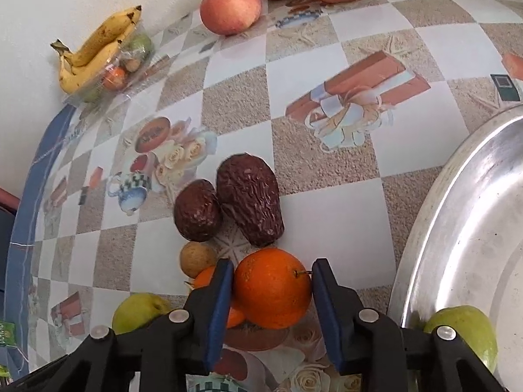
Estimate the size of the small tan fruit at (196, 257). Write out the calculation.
Real size ≈ 1.8 cm
Edges: (187, 243), (204, 269)
Apparent size = √((204 - 187)² + (269 - 243)²) = 31 px
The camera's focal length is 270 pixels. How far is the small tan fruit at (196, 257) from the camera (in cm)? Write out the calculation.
Distance = focal length · real size / apparent size = 270 · 1.8 / 31 = 15.7 cm
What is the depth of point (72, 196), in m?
0.293
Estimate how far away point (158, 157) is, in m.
0.231
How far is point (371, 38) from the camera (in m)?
0.175
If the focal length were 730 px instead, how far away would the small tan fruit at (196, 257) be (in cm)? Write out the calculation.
Distance = focal length · real size / apparent size = 730 · 1.8 / 31 = 42.4 cm
